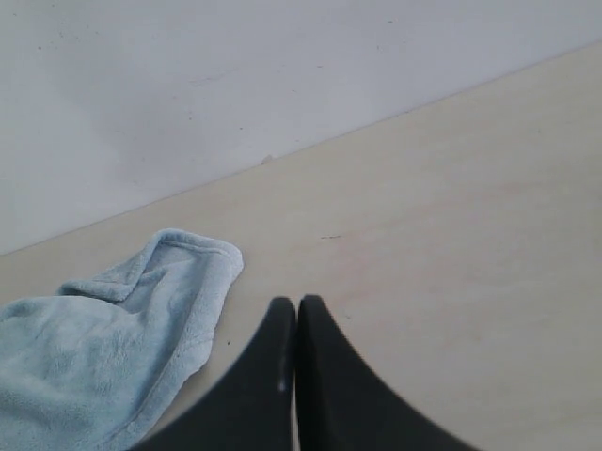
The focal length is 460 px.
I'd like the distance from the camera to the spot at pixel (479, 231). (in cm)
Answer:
39.4 centimeters
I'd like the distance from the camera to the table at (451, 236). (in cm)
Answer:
40.3 centimeters
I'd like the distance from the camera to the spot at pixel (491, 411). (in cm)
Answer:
27.3 centimeters
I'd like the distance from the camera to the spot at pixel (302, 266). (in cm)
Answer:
45.8 centimeters
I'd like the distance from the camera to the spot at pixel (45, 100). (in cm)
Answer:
70.2 centimeters
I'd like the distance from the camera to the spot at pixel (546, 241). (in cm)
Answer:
35.7 centimeters
